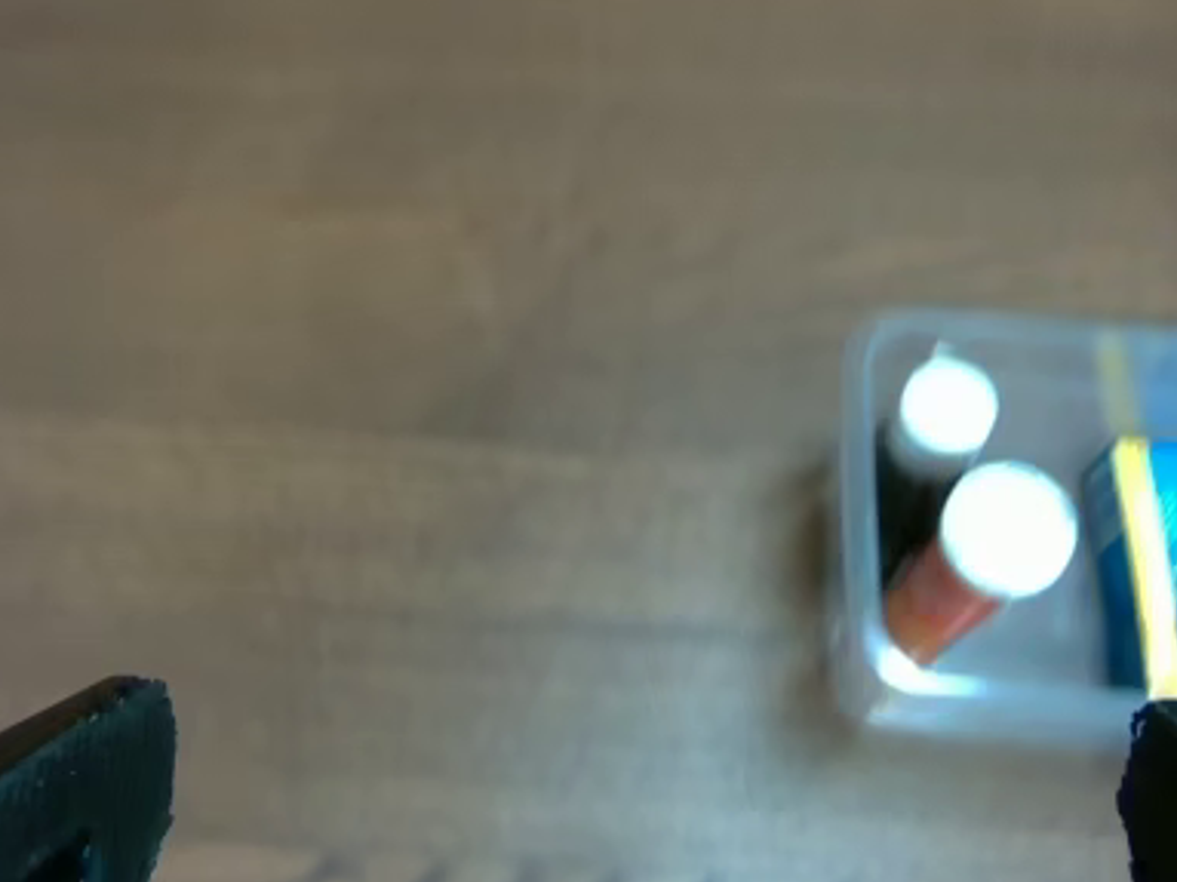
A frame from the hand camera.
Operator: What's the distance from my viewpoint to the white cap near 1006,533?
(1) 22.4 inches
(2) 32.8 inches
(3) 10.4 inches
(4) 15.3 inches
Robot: 3
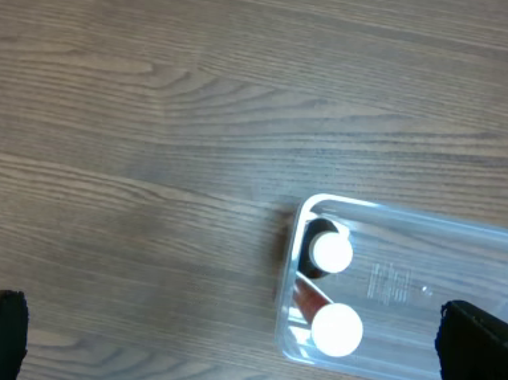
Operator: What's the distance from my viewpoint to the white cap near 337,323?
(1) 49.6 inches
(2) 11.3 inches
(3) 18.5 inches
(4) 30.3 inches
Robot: 2
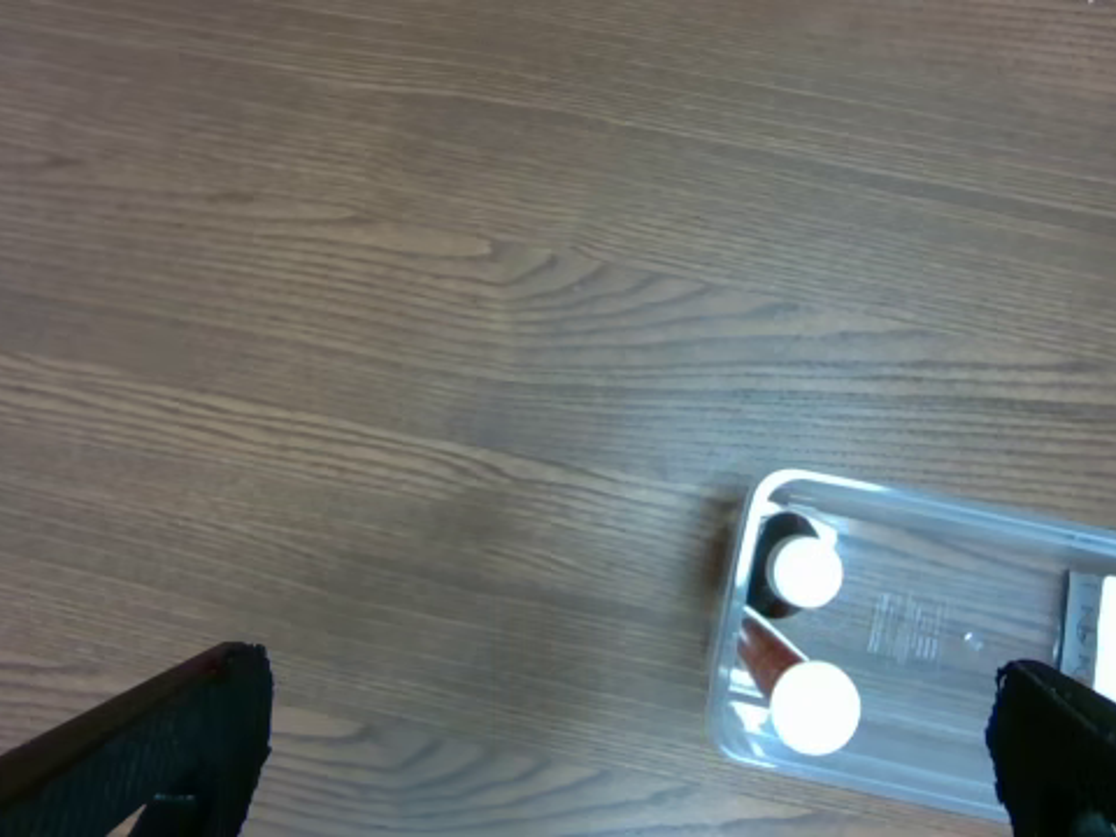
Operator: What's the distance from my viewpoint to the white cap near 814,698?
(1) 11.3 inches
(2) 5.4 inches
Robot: 1
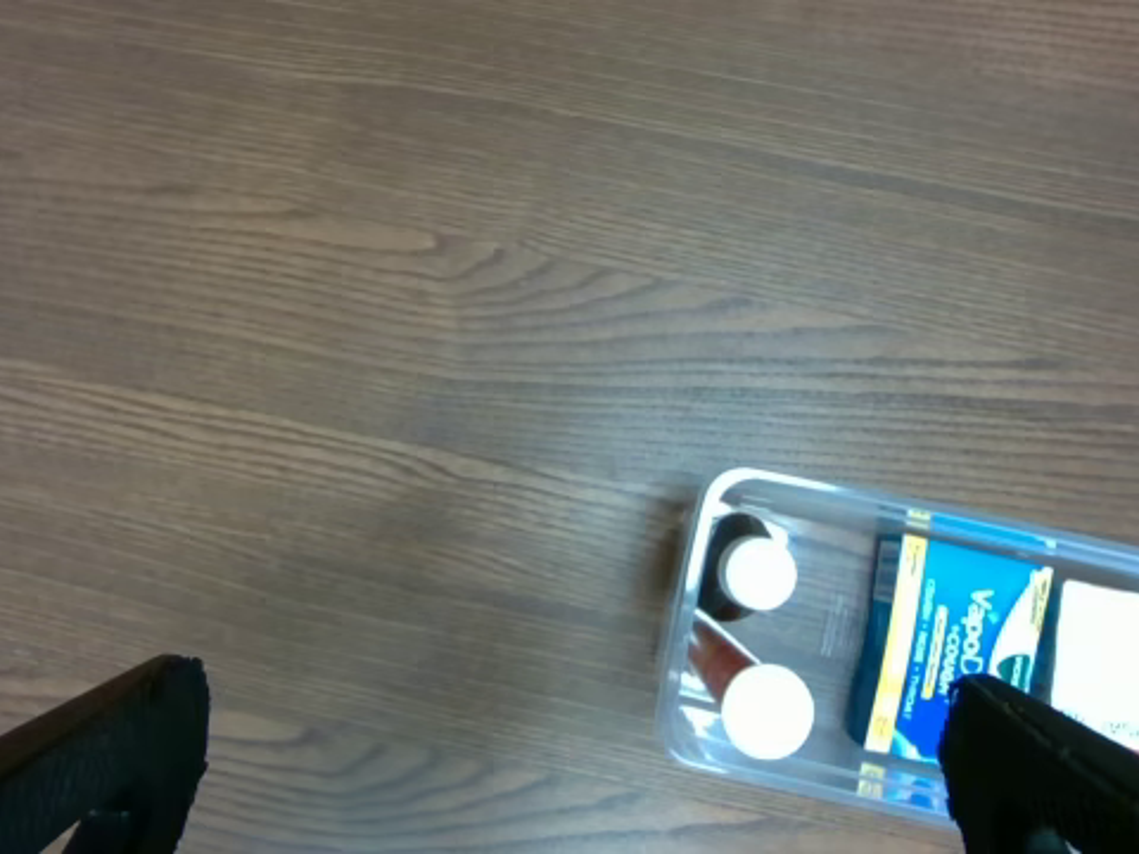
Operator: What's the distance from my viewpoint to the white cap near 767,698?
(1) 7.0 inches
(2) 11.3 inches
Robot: 2
